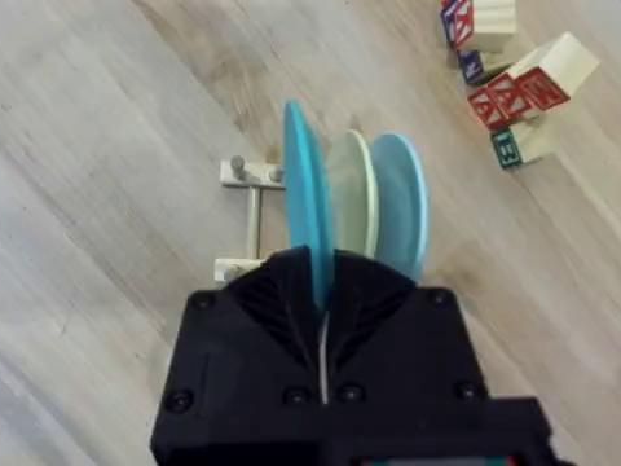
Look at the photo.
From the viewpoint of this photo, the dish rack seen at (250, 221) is 335 millimetres away.
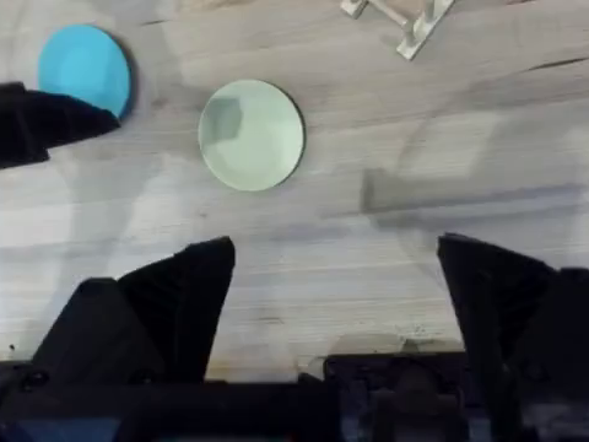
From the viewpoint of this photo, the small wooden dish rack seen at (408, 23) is 410 millimetres away.
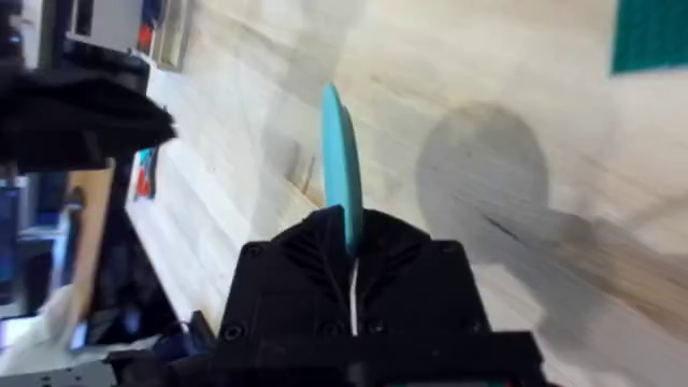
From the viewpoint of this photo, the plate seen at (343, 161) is 177 millimetres away.
